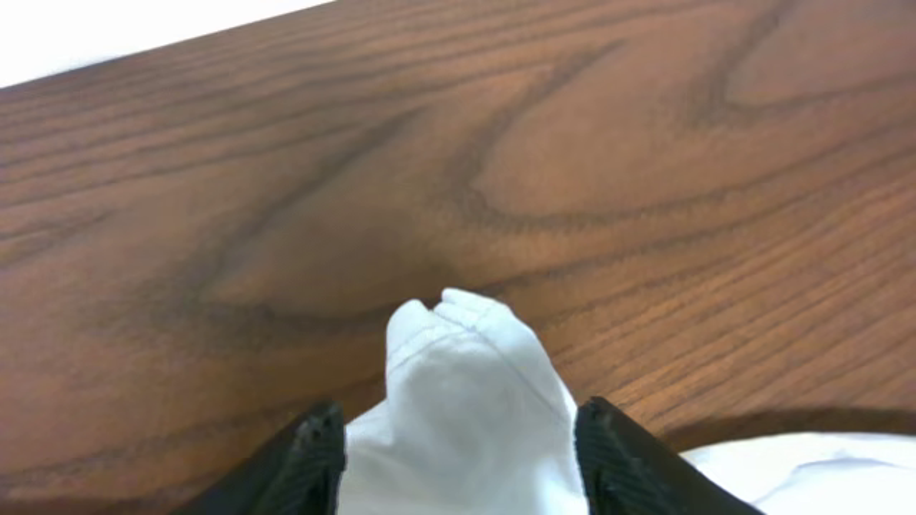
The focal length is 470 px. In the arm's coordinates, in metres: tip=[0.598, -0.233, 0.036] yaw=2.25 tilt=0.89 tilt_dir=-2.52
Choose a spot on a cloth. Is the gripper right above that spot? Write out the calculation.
Cloth: pixel (460, 449)
Spot straight below the gripper: (451, 429)
Error right in the picture: about 0.003 m
Error up in the picture: about -0.005 m
Picture right, in the arm's axes = (cos(yaw), sin(yaw)) = (cos(2.25), sin(2.25)) = (-0.628, 0.778)
Picture up, in the arm's axes = (-sin(yaw), cos(yaw)) = (-0.778, -0.628)
Move = error right * picture right + error up * picture up = 0.003 * (-0.628, 0.778) + (-0.005) * (-0.778, -0.628) = (0.002, 0.005) m
Goal = tip + move = (0.598, -0.233) + (0.002, 0.005) = (0.600, -0.228) m
Distance to move = sqrt(0.002^2 + 0.005^2) = 0.005 m
Lined up (within 0.02 m)? 0.005 < 0.02, so yes
